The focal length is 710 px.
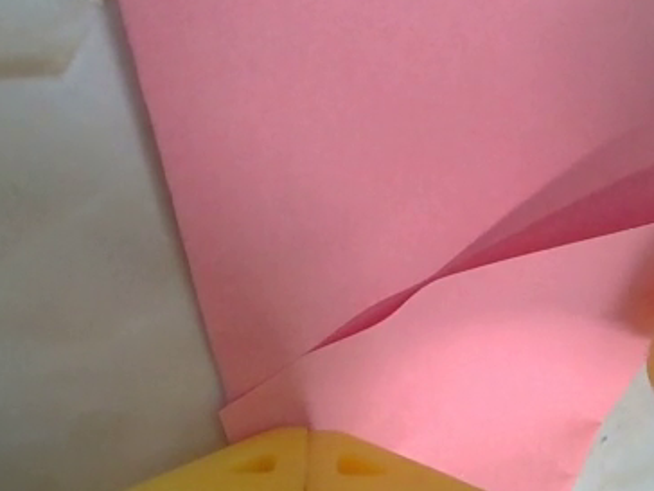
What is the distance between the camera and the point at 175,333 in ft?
0.263

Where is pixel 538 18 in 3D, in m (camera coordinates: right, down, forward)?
(0.027, -0.029, 0.091)

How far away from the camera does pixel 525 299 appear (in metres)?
0.106

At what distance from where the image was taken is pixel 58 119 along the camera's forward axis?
0.218 ft

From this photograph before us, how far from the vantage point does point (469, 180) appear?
9.4cm

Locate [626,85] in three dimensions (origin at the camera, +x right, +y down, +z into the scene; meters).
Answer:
(0.043, -0.023, 0.103)

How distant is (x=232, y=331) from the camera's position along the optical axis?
8.4 centimetres

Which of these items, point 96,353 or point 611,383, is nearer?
point 96,353

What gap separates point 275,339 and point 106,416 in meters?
0.021

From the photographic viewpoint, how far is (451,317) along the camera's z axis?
10.0 centimetres

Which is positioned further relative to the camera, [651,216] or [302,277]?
[651,216]

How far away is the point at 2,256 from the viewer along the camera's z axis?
0.068 meters

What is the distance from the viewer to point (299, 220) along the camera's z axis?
3.27 inches

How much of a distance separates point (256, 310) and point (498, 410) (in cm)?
4.6

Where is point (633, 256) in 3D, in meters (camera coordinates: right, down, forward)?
(0.049, 0.002, 0.115)

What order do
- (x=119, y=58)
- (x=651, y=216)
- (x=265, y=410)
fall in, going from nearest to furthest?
(x=119, y=58) → (x=265, y=410) → (x=651, y=216)

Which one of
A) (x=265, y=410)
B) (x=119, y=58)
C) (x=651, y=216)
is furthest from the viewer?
(x=651, y=216)

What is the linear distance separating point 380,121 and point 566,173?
34 millimetres

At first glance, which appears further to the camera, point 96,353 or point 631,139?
point 631,139

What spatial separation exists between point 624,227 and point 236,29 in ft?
0.236

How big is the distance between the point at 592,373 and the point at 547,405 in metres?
0.010

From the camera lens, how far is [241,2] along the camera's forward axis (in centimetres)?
7.1
